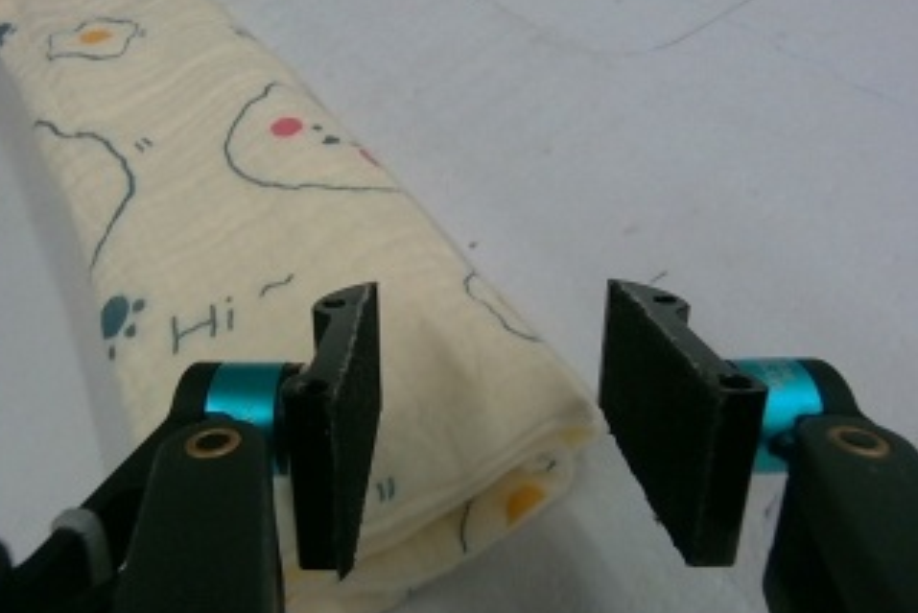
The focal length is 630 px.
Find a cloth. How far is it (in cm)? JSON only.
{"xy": [240, 211], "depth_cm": 14.3}
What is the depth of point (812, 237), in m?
0.133
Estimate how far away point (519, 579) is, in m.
0.110
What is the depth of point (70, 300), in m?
0.176
